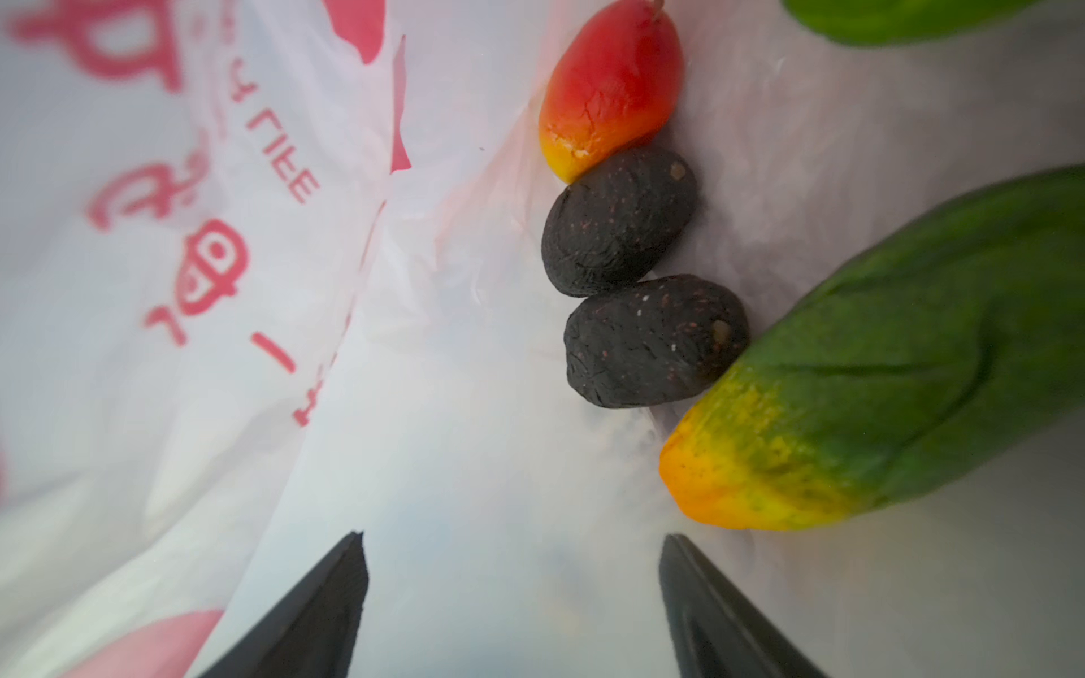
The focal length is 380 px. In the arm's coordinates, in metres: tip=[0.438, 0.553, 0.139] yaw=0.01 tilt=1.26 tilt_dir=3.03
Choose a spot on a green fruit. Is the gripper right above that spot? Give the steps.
Green fruit: at (924, 359)
Where the gripper would land: (708, 496)
Error right in the picture ~ 0.032 m
Error up in the picture ~ 0.053 m
Picture right, in the arm's axes = (cos(yaw), sin(yaw)) = (cos(0.01), sin(0.01)) = (1.000, 0.010)
Picture up, in the arm's axes = (-sin(yaw), cos(yaw)) = (-0.010, 1.000)
Move = error right * picture right + error up * picture up = 0.032 * (1.000, 0.010) + 0.053 * (-0.010, 1.000) = (0.031, 0.053) m
New position = tip + move = (0.438, 0.553) + (0.031, 0.053) = (0.469, 0.606) m
Distance to move = sqrt(0.031**2 + 0.053**2) = 0.061 m
Lined up (within 0.02 m)? 0.061 >= 0.02, so no
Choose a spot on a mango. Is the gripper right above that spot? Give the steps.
Mango: at (616, 78)
Where the gripper would land: (708, 496)
Error right in the picture ~ -0.078 m
Error up in the picture ~ 0.118 m
Picture right, in the arm's axes = (cos(yaw), sin(yaw)) = (cos(0.01), sin(0.01)) = (1.000, 0.010)
Picture up, in the arm's axes = (-sin(yaw), cos(yaw)) = (-0.010, 1.000)
Move = error right * picture right + error up * picture up = -0.078 * (1.000, 0.010) + 0.118 * (-0.010, 1.000) = (-0.079, 0.117) m
New position = tip + move = (0.438, 0.553) + (-0.079, 0.117) = (0.359, 0.670) m
Distance to move = sqrt((-0.079)**2 + 0.117**2) = 0.141 m
Lined up (within 0.02 m)? 0.141 >= 0.02, so no
